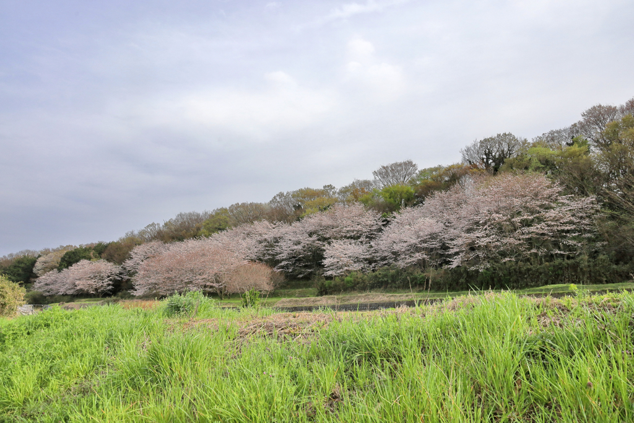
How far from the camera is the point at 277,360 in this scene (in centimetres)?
328

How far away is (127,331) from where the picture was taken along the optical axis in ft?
17.9

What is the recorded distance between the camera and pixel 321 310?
566cm

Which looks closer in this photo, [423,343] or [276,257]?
[423,343]

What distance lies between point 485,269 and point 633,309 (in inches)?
653

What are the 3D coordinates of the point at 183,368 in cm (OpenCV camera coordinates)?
(-137, 160, 350)

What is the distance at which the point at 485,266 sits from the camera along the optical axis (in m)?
17.9

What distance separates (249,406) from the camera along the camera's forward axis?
98.1 inches

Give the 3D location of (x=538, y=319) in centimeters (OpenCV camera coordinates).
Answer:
(205, 100, 317)

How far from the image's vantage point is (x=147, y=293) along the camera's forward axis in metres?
32.1

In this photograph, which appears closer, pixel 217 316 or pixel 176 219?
pixel 217 316

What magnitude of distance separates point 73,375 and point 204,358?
1.99 m

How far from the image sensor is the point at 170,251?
35344 millimetres

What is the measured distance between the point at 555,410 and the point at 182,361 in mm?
3307

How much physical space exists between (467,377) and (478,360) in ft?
0.74

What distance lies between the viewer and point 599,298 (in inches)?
130

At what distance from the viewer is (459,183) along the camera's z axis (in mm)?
29453

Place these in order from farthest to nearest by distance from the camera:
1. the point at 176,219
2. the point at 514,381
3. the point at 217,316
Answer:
the point at 176,219 > the point at 217,316 > the point at 514,381

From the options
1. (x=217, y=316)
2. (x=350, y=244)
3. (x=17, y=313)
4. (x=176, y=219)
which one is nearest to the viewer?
(x=217, y=316)

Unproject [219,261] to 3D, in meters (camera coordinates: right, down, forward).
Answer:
(-7.75, 3.99, 27.22)

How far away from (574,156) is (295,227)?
22.4m

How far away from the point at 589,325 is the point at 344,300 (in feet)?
62.7

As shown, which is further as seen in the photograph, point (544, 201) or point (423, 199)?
point (423, 199)
